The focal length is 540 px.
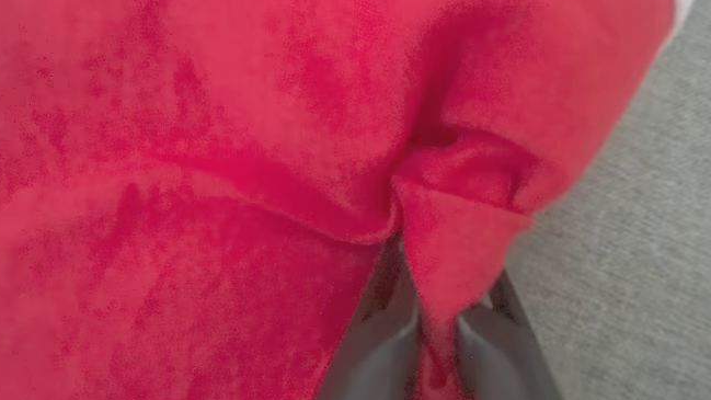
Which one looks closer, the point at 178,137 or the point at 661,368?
the point at 661,368

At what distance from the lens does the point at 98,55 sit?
0.121 metres

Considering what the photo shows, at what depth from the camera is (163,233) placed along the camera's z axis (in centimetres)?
11.6

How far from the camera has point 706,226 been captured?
0.102 meters

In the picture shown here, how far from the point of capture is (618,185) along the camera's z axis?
10.7 cm

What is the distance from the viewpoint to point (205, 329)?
4.23 inches

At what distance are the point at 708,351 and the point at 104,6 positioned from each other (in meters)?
0.143

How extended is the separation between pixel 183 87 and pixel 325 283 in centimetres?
5.0

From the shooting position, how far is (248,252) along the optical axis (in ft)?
0.374

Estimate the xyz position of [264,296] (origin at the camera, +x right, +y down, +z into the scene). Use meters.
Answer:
(-0.017, 0.019, 0.109)

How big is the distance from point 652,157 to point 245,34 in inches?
3.44

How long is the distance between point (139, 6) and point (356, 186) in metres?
0.058

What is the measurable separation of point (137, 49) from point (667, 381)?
12.9 centimetres

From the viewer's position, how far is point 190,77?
11.8 cm

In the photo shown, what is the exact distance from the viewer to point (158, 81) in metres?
0.120

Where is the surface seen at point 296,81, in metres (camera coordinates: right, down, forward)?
(-0.011, -0.023, 0.109)

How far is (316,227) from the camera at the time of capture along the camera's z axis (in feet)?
0.371

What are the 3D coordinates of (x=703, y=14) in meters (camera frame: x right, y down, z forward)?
(0.077, -0.042, 0.109)
